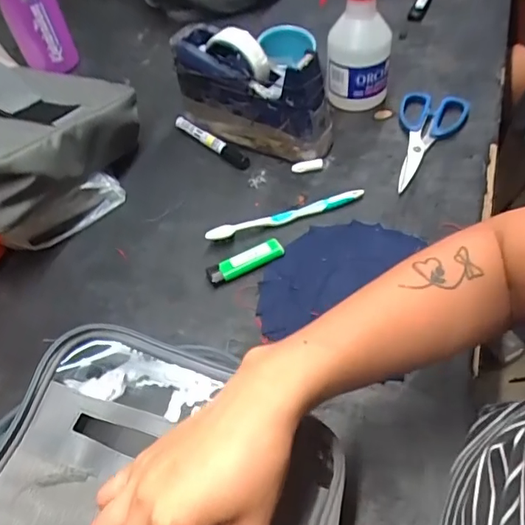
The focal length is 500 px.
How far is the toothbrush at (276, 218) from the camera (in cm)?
55.1
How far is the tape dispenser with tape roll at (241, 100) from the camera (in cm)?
61.8
